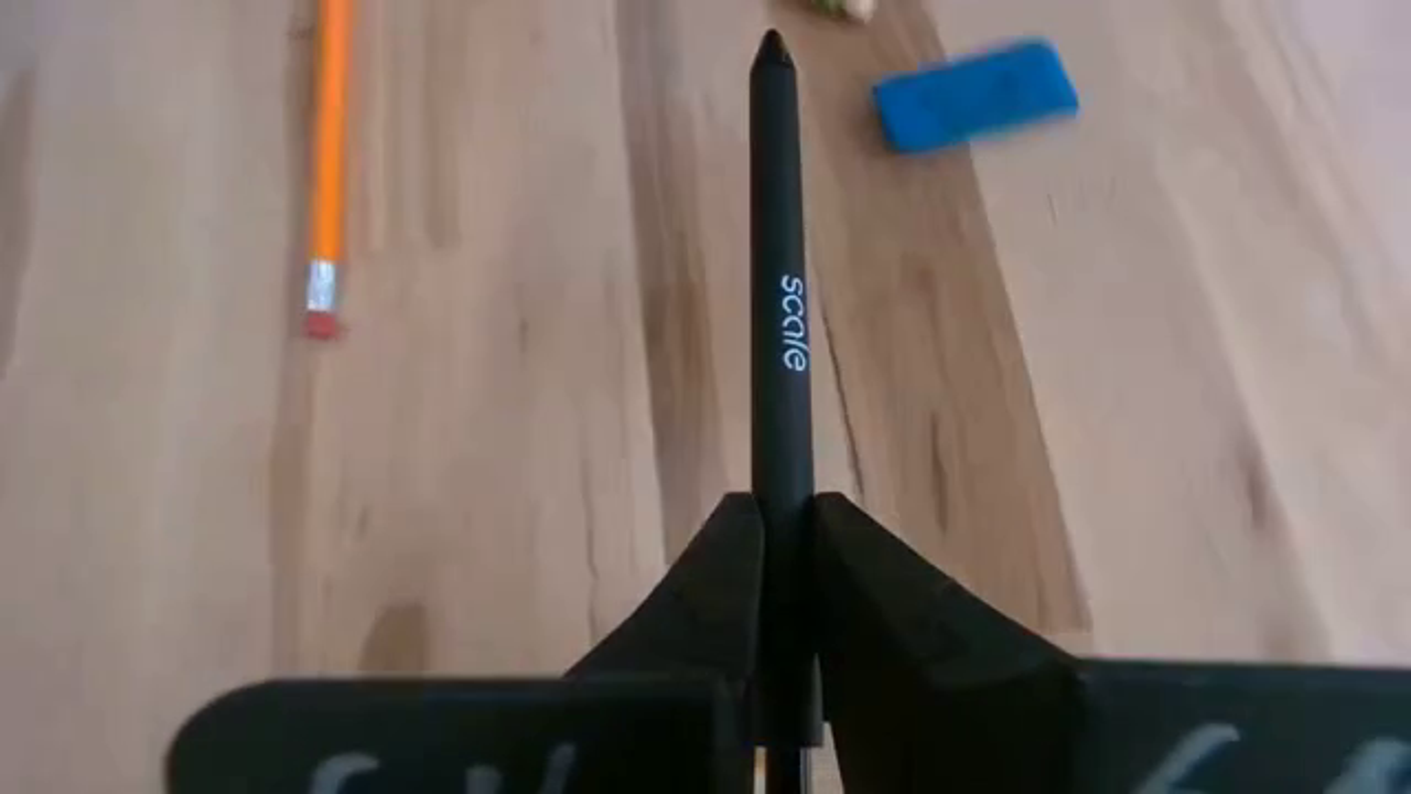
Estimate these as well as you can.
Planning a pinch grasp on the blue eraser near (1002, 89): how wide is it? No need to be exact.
About 0.02 m.

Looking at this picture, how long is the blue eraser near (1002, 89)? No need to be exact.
About 0.05 m.

